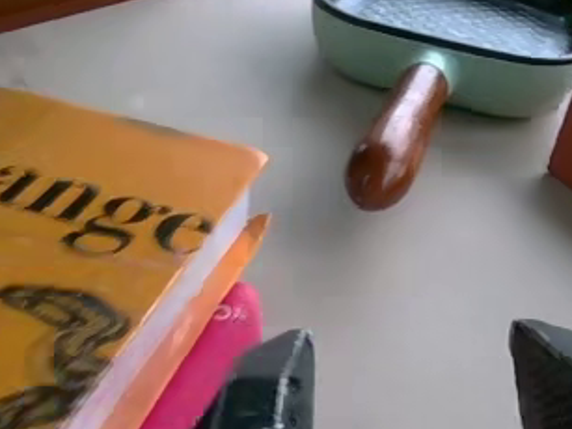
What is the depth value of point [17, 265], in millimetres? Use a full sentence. The range from the camera to point [17, 265] is 190 millimetres.
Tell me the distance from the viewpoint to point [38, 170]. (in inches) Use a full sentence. Point [38, 170] sits 8.8 inches from the camera.
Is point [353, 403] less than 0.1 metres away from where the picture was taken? No
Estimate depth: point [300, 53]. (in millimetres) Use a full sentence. Point [300, 53] sits 464 millimetres from the camera.
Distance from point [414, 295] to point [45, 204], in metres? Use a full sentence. distance from point [45, 204] to point [414, 295] is roughly 0.133 metres
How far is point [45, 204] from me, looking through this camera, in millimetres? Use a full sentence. The camera is separated from point [45, 204] by 212 millimetres.
